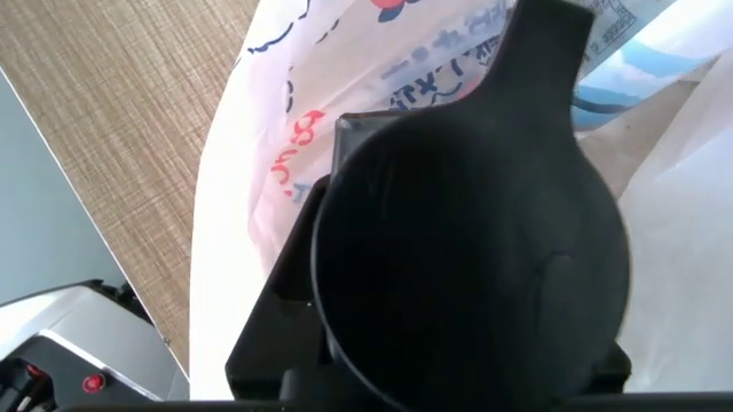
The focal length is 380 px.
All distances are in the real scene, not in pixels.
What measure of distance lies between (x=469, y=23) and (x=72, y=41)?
0.706 feet

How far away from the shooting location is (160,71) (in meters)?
0.205

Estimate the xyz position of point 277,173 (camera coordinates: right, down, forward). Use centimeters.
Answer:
(-4.0, -1.4, 17.3)

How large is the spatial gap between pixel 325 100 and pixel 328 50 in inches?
0.86

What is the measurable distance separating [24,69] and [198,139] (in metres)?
0.103

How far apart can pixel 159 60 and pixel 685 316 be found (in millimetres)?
263

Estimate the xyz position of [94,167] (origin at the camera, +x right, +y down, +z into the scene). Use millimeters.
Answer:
(-139, -19, 191)

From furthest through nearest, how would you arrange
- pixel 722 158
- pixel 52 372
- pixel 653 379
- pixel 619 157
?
pixel 52 372 → pixel 619 157 → pixel 722 158 → pixel 653 379

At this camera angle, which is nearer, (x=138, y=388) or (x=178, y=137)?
(x=178, y=137)

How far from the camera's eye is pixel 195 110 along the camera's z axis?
20.0cm

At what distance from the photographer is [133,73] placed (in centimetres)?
20.4

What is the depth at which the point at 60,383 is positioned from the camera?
59.6 cm

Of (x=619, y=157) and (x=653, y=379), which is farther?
(x=619, y=157)

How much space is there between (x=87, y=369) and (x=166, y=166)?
1.997 feet

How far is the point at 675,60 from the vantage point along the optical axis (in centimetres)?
11.6

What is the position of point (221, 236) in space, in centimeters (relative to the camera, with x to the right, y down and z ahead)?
(-4.0, 0.9, 10.6)

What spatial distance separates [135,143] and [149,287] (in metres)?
0.076

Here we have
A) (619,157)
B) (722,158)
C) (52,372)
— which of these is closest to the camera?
(722,158)

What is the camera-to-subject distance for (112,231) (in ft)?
0.603

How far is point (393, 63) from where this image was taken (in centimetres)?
18.2

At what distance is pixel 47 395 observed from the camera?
0.597 metres

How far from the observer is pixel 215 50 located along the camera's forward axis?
0.685ft
